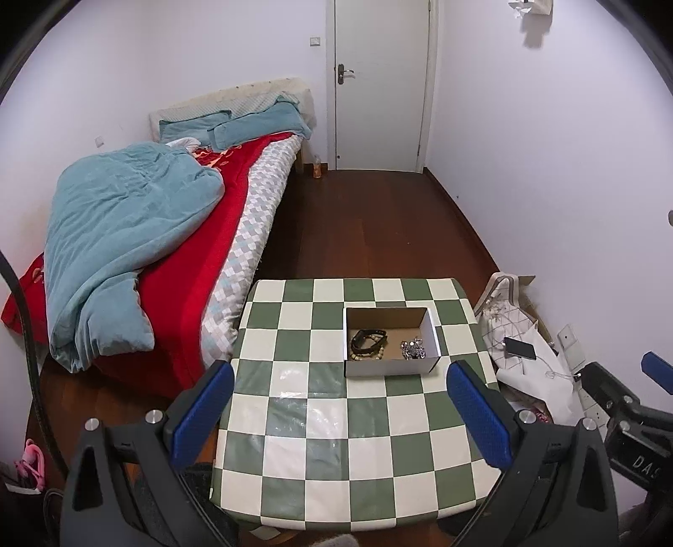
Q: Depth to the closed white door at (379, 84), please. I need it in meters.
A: 1.710 m
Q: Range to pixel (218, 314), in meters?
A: 0.584 m
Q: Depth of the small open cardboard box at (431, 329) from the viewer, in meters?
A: 0.495 m
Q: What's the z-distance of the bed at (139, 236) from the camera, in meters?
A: 0.587 m
